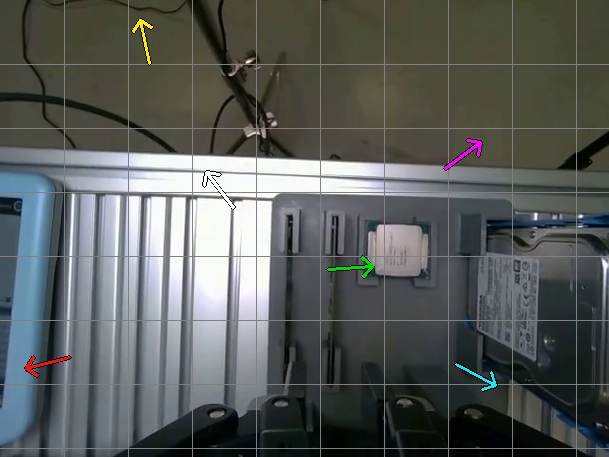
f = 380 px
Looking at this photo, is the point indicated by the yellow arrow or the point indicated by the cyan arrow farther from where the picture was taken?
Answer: point indicated by the yellow arrow
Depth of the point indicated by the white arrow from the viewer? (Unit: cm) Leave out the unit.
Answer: 33
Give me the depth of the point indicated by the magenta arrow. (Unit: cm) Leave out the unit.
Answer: 119
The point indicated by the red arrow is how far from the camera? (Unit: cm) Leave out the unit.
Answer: 29
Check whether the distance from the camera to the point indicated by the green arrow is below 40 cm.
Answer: yes
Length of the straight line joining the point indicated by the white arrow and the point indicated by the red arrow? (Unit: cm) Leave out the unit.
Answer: 21
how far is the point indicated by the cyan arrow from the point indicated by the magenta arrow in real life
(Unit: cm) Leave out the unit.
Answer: 104
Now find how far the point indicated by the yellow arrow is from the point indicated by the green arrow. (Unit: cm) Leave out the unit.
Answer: 127
